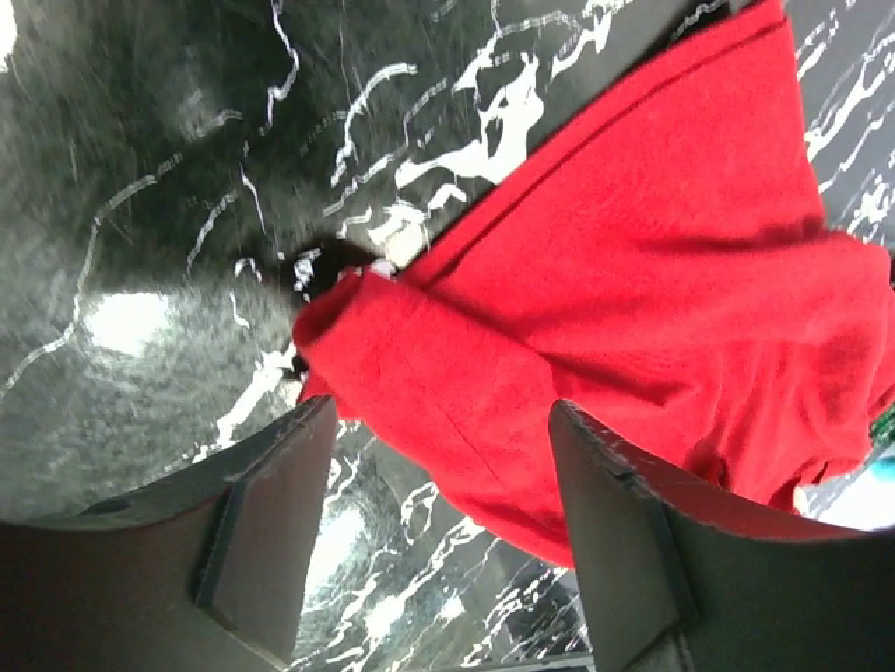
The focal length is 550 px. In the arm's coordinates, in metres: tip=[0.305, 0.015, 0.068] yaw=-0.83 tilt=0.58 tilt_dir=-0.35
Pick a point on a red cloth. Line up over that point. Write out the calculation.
Red cloth: at (650, 276)
Going straight down, the gripper lands at: (386, 344)
Gap right in the image ≈ 0.123 m
Gap up in the image ≈ -0.008 m, after correcting for the viewing angle (in raw pixels, the point is above the landing spot)
Image right, in the arm's axes = (cos(yaw), sin(yaw)) = (cos(-0.83), sin(-0.83)) = (0.675, -0.738)
Image up, in the arm's axes = (-sin(yaw), cos(yaw)) = (0.738, 0.675)
Move = gap right * image right + gap up * image up = 0.123 * (0.675, -0.738) + (-0.008) * (0.738, 0.675) = (0.077, -0.096) m
Goal = tip + move = (0.305, 0.015) + (0.077, -0.096) = (0.382, -0.081) m
Length of the move = sqrt(0.077^2 + (-0.096)^2) = 0.123 m
Lined up to begin with (within 0.02 m)? 0.123 >= 0.02, so no
